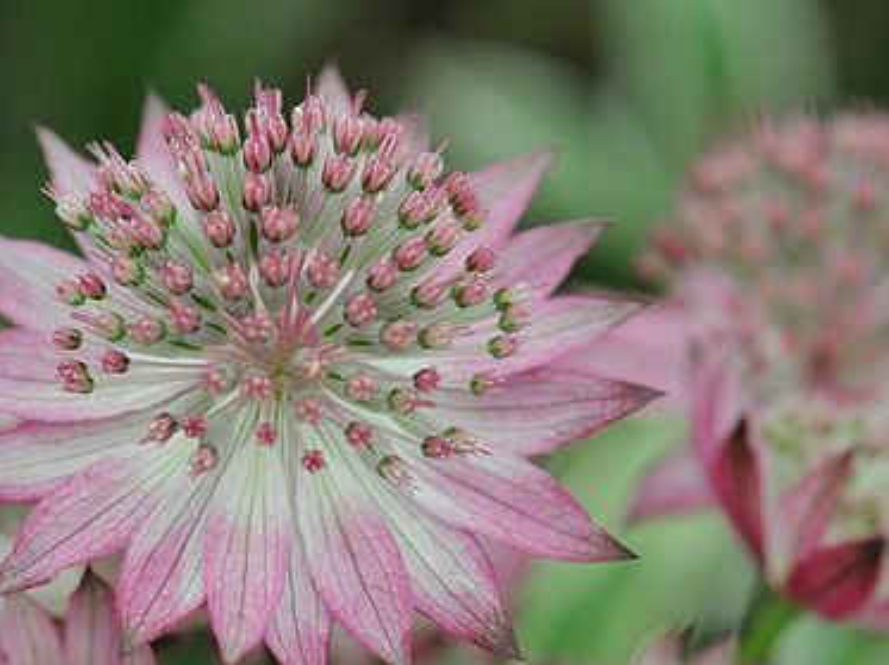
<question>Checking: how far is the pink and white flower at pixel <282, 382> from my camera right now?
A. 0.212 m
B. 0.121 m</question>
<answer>B.</answer>
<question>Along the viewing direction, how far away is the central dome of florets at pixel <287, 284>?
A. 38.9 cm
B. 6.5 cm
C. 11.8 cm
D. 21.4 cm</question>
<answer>C.</answer>
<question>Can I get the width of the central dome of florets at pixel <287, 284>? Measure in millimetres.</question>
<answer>19 mm</answer>
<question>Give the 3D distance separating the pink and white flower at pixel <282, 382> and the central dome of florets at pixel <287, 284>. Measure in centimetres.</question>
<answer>0.4 cm</answer>
